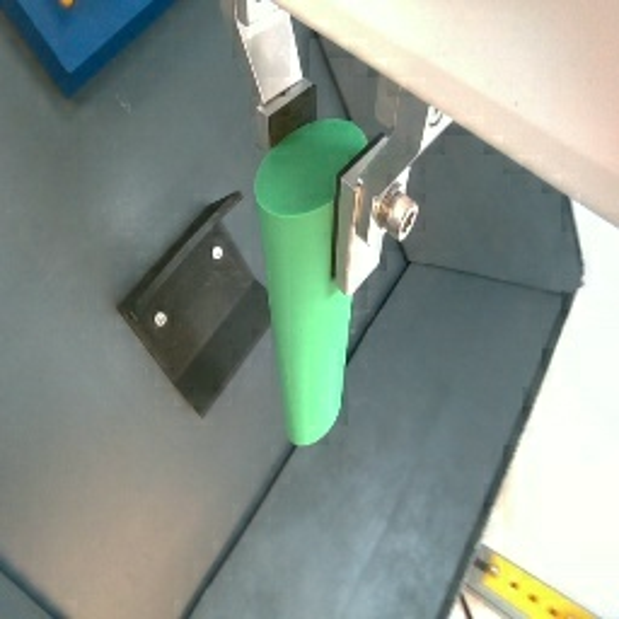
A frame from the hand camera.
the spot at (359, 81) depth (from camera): 468mm.
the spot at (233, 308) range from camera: 403mm.
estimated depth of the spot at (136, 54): 349mm.
